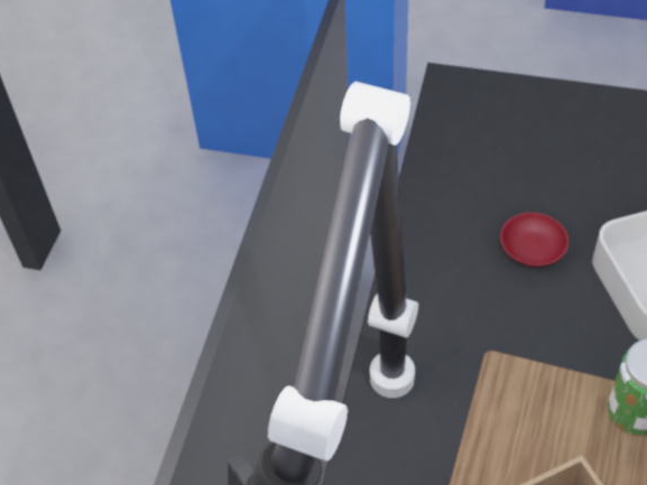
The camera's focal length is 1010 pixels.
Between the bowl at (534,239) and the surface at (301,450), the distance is 0.92 m.
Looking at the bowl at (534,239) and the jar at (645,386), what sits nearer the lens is the jar.
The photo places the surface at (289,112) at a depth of 1.73 m.
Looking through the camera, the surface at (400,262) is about 1.29 m away.
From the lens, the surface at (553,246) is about 1.72 m away.
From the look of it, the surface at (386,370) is 1.53 m from the camera.
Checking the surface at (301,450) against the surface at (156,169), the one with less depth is the surface at (301,450).
